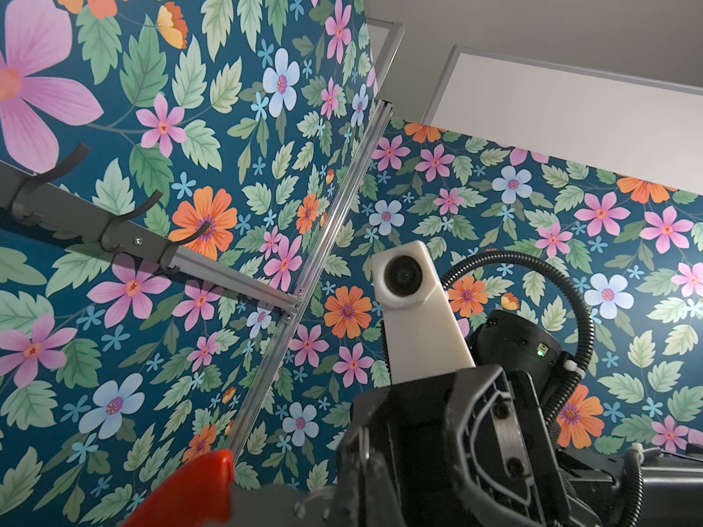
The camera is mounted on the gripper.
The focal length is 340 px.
Q1. Say which is nearer to the lens: pixel (171, 498) or pixel (693, 269).
A1. pixel (171, 498)

Q2. Looking at this photo, what's the depth of pixel (15, 499)?
A2. about 392 mm

Q3. what is distance of pixel (255, 243) to the camera
A3. about 631 mm

Q4. Determine whether pixel (336, 364) is located at a distance greater than 1300 mm from the camera. Reply YES or NO.
A4. NO

Q5. Estimate the camera's range to pixel (468, 176).
A5. about 822 mm

Q6. depth of pixel (699, 340)
A6. about 617 mm

